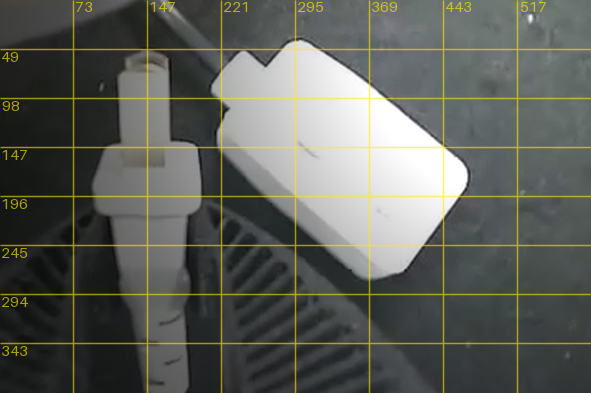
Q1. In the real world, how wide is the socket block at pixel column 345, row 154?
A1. That'd be about 3.3 centimetres.

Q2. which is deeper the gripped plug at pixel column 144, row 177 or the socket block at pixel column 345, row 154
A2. The socket block is the more distant one.

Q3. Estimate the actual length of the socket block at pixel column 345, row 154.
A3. close to 5.7 centimetres

